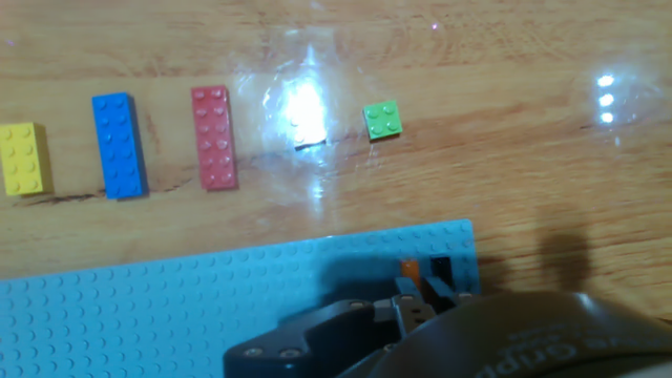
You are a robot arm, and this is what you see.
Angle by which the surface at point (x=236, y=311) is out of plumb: 88°
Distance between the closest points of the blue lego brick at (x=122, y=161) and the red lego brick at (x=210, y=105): 1.0 inches
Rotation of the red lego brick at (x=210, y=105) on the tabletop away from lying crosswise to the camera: 84°
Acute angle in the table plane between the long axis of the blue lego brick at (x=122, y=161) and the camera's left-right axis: 81°
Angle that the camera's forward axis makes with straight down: 3°
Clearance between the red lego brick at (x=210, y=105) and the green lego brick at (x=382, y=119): 2.5 inches
